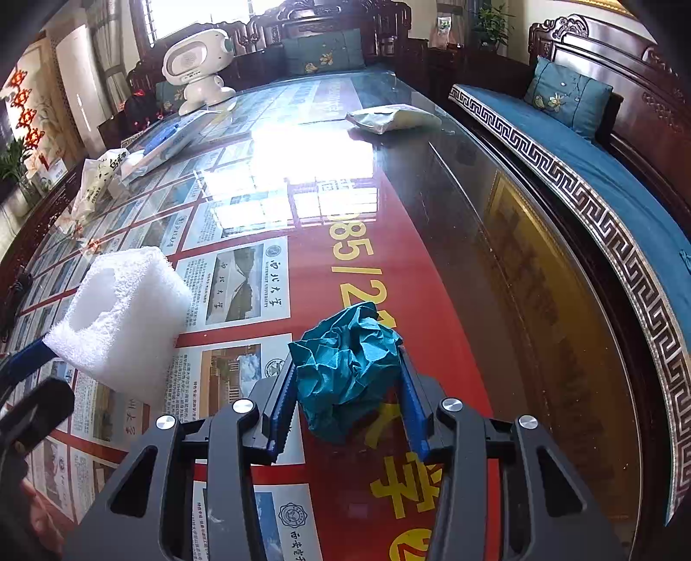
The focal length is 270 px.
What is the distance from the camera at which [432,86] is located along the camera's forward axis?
40.46 inches

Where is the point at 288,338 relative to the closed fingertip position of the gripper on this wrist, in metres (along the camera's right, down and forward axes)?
(-0.032, -0.009, 0.015)

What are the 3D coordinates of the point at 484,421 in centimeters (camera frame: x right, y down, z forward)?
(4.5, 4.2, 6.9)

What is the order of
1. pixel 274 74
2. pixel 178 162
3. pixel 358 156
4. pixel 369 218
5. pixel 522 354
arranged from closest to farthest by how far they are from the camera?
1. pixel 522 354
2. pixel 369 218
3. pixel 358 156
4. pixel 178 162
5. pixel 274 74

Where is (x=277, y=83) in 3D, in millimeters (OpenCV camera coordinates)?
(-238, -735, 715)

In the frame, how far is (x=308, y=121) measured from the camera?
14.23 inches

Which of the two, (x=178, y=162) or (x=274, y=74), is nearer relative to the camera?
(x=178, y=162)

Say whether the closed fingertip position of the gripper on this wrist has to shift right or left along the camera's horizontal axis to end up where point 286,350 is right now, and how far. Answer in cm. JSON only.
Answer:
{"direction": "left", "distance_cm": 3.2}

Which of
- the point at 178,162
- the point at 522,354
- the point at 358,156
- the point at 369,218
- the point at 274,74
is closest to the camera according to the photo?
the point at 522,354

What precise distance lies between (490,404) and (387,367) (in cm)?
6.7

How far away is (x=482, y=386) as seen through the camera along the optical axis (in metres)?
0.12

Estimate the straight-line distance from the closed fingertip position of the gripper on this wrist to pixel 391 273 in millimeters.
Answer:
66

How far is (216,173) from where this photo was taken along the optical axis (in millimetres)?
282

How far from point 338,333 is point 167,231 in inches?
8.72

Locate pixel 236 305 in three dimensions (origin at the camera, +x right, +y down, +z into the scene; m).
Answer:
(-0.068, 0.010, 0.160)

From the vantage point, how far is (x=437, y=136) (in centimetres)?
29.9

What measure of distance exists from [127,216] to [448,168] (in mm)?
404

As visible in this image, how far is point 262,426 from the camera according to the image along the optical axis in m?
0.07

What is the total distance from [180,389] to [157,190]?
0.983ft

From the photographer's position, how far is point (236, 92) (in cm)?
73.6

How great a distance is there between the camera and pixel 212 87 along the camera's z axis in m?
0.61

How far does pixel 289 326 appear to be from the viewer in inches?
5.85

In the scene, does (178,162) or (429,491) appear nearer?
(429,491)

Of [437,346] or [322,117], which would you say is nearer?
[437,346]

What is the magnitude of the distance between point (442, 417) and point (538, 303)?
0.12 meters

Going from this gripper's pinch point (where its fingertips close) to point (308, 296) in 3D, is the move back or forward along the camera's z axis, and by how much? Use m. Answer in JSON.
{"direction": "forward", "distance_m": 0.031}
